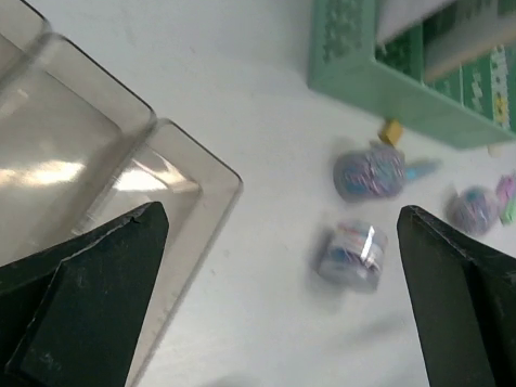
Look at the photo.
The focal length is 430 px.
Q1. Is the green file rack at (348, 10) beyond where the jaws end up after a 50 cm advance along their pointing direction?
A: No
B: Yes
A1. A

Q2. Sideways distance, fingertips to the green file rack at (348, 10)?
A: 5.7 cm to the right
B: 5.7 cm to the left
A2. A

